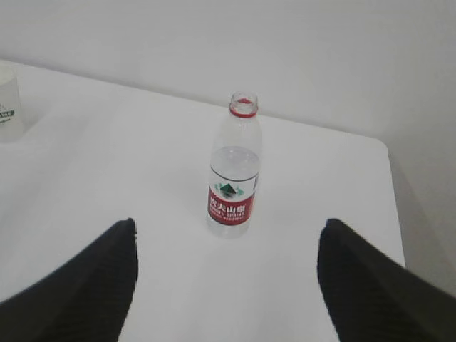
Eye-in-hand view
1. Does the cup need moving right or left to be centred horizontally in the frame?
Right
2. Would a finger opening of 10cm be too small for the bottle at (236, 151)?
No
3. If the bottle were picked up and set down at the cup, which way would it have moved across the image: left or right?
Left
4. depth relative to the camera, the cup vs the bottle: farther or closer?
Farther
